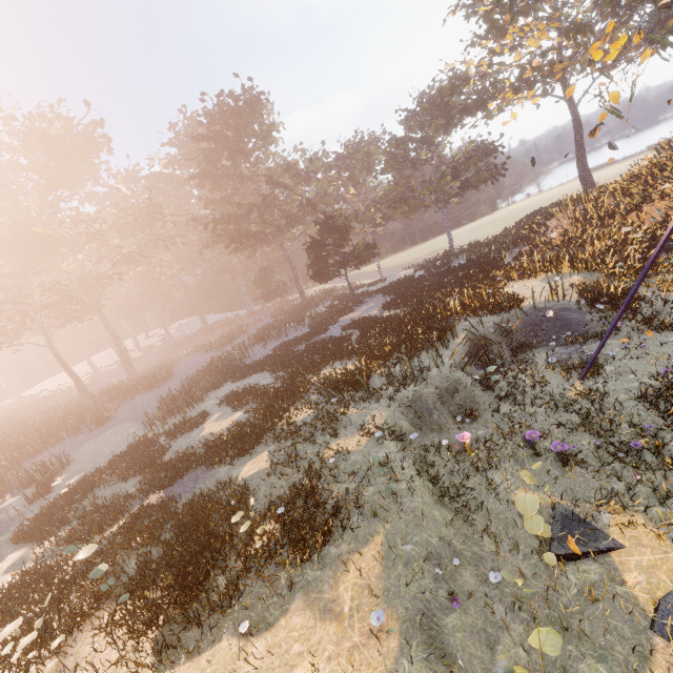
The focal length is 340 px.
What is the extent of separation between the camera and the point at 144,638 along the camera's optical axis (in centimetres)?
726

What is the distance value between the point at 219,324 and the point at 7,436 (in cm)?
3920

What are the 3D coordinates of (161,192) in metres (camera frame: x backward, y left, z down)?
(-59.22, 30.81, -25.26)

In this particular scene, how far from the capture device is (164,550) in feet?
30.9

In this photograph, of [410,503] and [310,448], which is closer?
[410,503]

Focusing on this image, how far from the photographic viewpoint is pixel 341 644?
5555 mm

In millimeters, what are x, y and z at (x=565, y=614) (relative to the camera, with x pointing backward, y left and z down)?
(-5352, -3637, 4423)

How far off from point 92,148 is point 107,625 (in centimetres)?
5946

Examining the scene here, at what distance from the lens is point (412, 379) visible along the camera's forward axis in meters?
13.0

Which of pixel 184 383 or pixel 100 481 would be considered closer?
pixel 100 481

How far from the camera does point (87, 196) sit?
1866 inches

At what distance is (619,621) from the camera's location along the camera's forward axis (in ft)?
17.0

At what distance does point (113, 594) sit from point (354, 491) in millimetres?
6952

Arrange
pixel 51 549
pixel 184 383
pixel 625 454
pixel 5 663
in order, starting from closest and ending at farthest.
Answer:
pixel 625 454, pixel 5 663, pixel 51 549, pixel 184 383

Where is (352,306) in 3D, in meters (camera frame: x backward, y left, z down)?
(-32.84, -1.59, -2.93)

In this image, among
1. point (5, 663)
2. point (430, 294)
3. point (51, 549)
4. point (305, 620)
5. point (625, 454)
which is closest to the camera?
point (305, 620)

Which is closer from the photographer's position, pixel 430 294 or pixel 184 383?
pixel 430 294

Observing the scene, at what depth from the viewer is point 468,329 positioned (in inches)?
622

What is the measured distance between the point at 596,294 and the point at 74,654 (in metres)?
20.5

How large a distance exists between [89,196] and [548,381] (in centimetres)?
5950

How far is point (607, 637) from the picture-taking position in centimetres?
509

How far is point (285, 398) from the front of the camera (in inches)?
653

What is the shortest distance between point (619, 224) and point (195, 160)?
199ft
